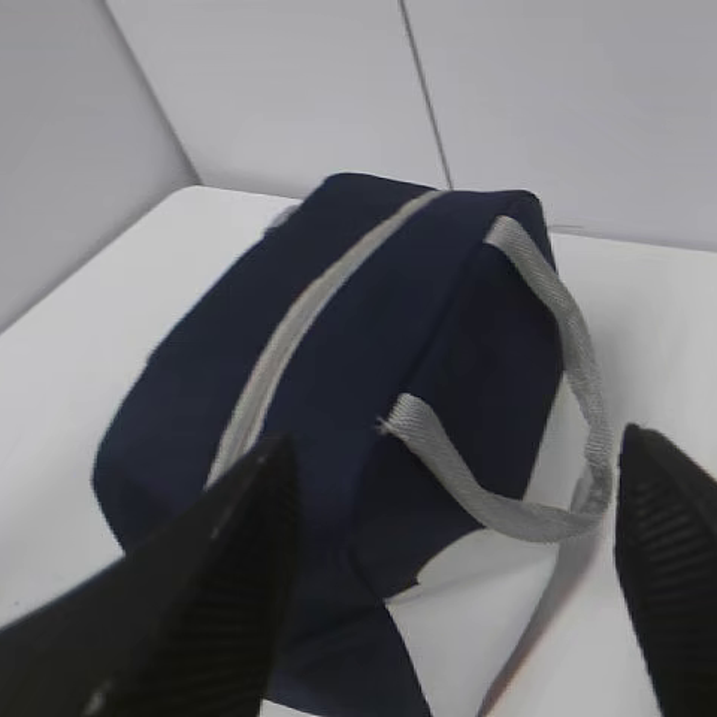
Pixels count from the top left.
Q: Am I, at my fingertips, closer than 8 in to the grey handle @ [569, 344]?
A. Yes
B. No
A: B
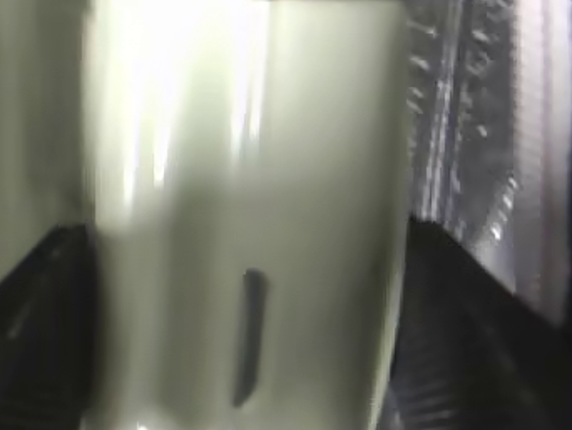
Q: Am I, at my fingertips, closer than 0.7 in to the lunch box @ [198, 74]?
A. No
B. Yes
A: A
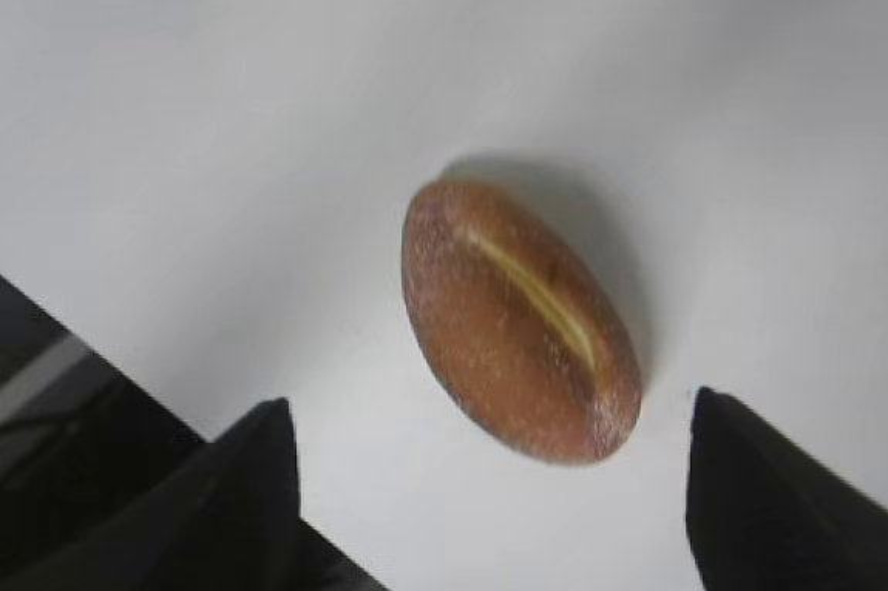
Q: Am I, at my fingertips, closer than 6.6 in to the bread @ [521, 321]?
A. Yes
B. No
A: A
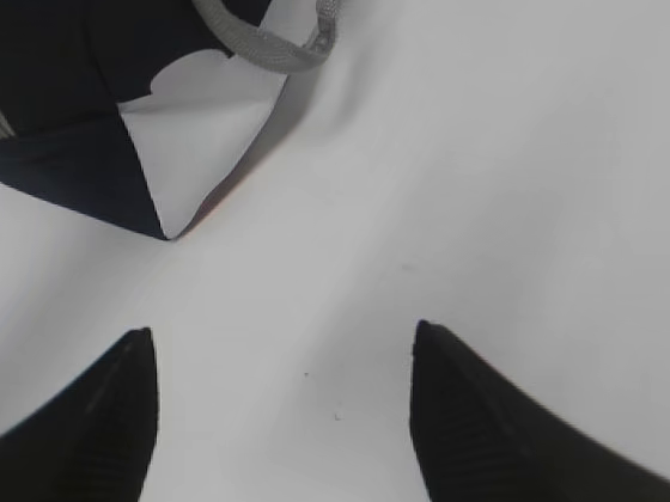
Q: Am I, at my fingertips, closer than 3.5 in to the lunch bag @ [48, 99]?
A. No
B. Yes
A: A
